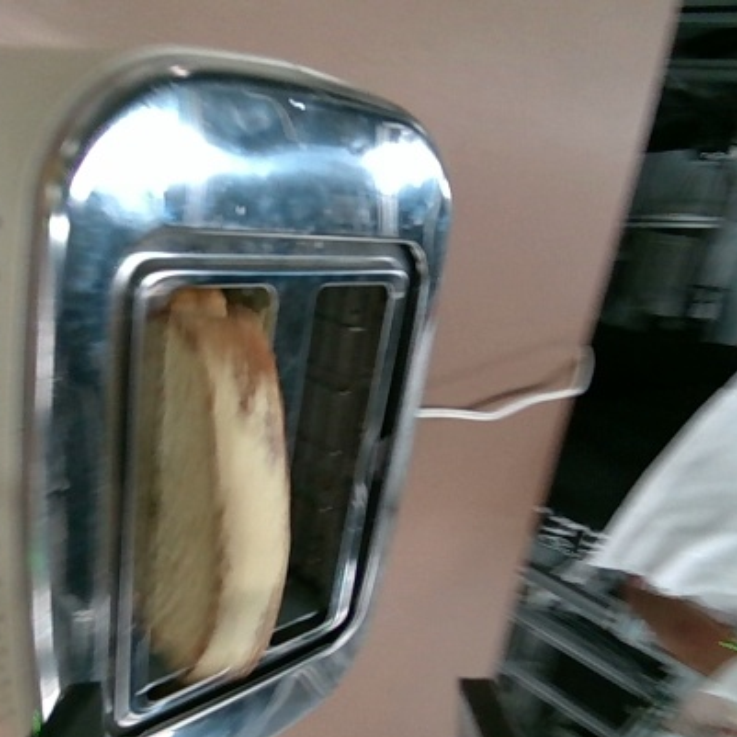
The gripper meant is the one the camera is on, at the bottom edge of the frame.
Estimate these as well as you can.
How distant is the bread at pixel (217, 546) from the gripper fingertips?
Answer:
Around 4.0 cm
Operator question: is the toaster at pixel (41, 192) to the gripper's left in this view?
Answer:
Yes
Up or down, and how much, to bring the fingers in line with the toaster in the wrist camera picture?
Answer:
Up: 11.5 cm
